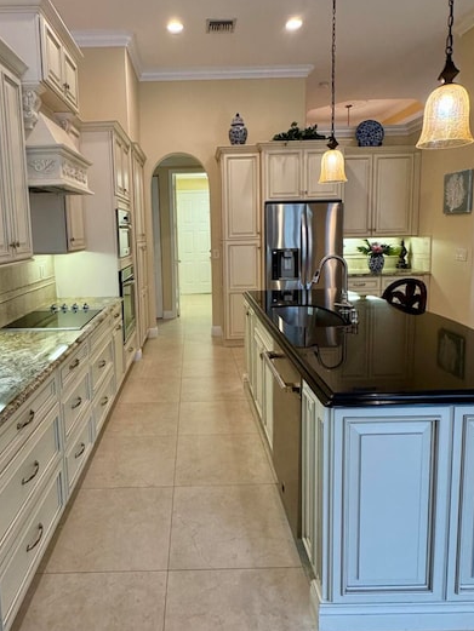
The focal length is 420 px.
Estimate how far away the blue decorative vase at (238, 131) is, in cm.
509.0
